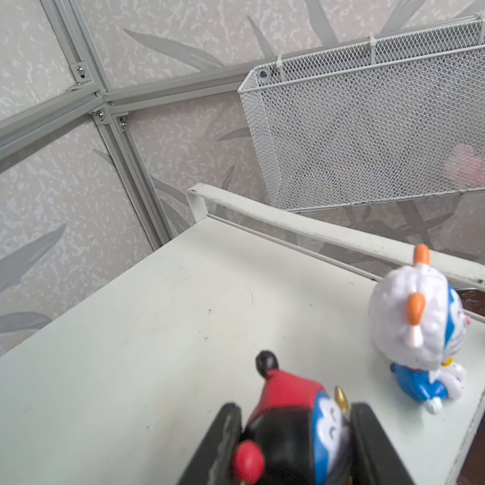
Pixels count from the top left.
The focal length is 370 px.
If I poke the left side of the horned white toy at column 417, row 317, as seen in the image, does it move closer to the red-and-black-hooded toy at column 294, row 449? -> No.
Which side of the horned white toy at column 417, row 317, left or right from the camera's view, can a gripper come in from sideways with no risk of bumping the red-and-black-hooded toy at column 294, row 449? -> Right.
